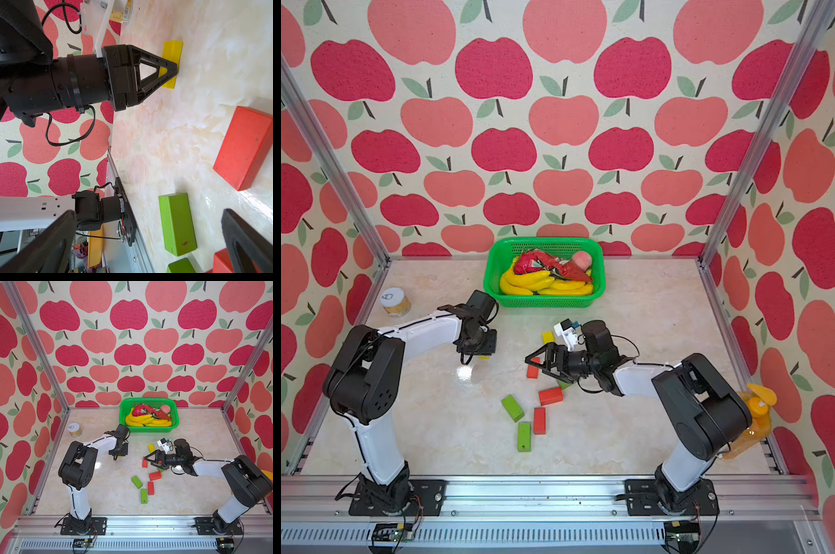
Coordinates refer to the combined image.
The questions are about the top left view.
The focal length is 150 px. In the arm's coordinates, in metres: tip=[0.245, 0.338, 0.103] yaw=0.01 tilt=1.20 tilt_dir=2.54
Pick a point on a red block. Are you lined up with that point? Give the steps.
Red block: pixel (246, 146)
Where the gripper would land if it went straight down: (244, 199)
Offset right in the picture: about 0.014 m
Offset up in the picture: about 0.043 m
Picture right, in the arm's axes = (cos(yaw), sin(yaw)) = (cos(0.01), sin(0.01)) = (1.000, 0.010)
Picture up, in the arm's axes = (-sin(yaw), cos(yaw)) = (-0.010, 1.000)
Move = offset right * picture right + offset up * picture up = 0.014 * (1.000, 0.010) + 0.043 * (-0.010, 1.000) = (0.014, 0.043) m
Goal = tip + move = (0.245, 0.338) + (0.014, 0.043) = (0.259, 0.381) m
Length of the move = sqrt(0.014^2 + 0.043^2) = 0.045 m
Lined up (within 0.02 m)? 0.045 >= 0.02, so no
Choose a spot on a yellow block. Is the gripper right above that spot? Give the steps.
Yellow block: pixel (172, 49)
Where the gripper would land if it went straight down: (244, 199)
Offset right in the picture: about -0.079 m
Offset up in the picture: about 0.170 m
Picture right, in the arm's axes = (cos(yaw), sin(yaw)) = (cos(0.01), sin(0.01)) = (1.000, 0.010)
Picture up, in the arm's axes = (-sin(yaw), cos(yaw)) = (-0.010, 1.000)
Move = offset right * picture right + offset up * picture up = -0.079 * (1.000, 0.010) + 0.170 * (-0.010, 1.000) = (-0.081, 0.169) m
Goal = tip + move = (0.245, 0.338) + (-0.081, 0.169) = (0.164, 0.507) m
Length of the move = sqrt((-0.081)^2 + 0.169^2) = 0.187 m
Lined up (within 0.02 m)? 0.187 >= 0.02, so no
